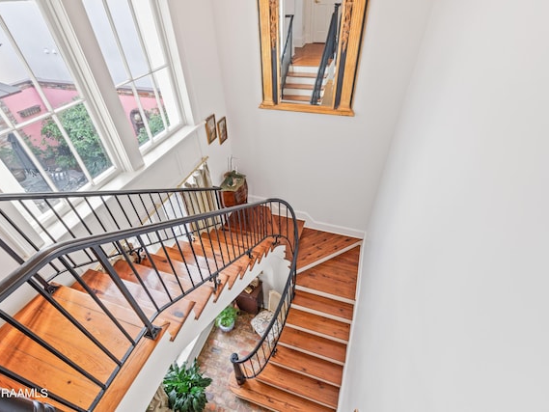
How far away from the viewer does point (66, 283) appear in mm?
2209

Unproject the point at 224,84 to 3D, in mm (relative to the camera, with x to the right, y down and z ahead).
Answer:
(-747, -1808, 4010)

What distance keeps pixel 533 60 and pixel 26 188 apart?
2.87 metres

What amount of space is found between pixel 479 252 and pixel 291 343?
3514 millimetres

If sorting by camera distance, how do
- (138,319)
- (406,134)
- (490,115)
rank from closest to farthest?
(490,115) → (138,319) → (406,134)

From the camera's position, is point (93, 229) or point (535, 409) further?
point (93, 229)

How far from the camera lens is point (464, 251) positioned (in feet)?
3.38

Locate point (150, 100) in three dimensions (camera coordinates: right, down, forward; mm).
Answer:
(-1392, -1176, 3004)

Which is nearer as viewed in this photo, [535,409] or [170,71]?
[535,409]

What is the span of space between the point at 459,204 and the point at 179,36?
125 inches

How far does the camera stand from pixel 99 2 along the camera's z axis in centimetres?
222

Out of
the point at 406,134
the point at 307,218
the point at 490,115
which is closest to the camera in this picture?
the point at 490,115

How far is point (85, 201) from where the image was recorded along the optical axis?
7.61 feet

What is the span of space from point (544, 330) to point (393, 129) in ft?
11.3

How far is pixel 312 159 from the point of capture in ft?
14.1

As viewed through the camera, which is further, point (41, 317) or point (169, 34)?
point (169, 34)

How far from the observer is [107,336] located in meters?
1.62

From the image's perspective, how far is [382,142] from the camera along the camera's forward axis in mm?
3775

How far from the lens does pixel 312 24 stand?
16.3 ft

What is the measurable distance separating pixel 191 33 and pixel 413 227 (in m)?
3.16

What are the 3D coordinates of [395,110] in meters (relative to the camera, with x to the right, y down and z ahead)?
(1.55, -1.22, 3.48)

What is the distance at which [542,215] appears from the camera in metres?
0.66

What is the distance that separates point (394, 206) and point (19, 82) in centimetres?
313
